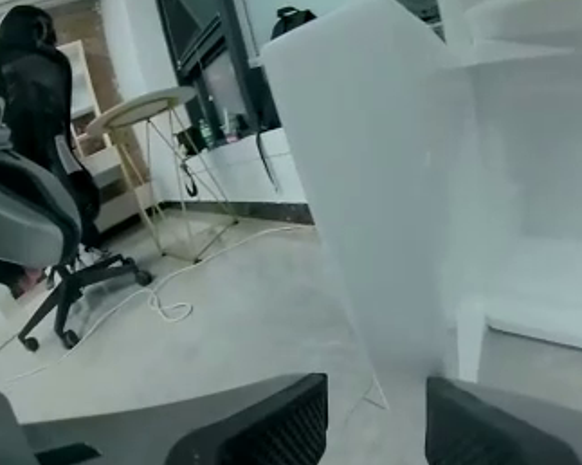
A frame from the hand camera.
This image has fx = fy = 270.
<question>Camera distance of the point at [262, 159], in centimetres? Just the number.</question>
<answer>112.3</answer>
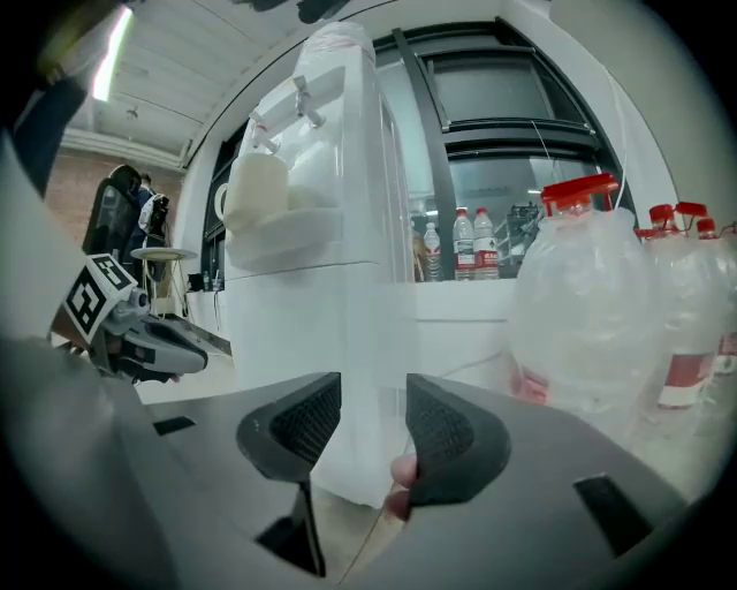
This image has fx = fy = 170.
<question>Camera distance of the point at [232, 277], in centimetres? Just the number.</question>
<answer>25.3</answer>
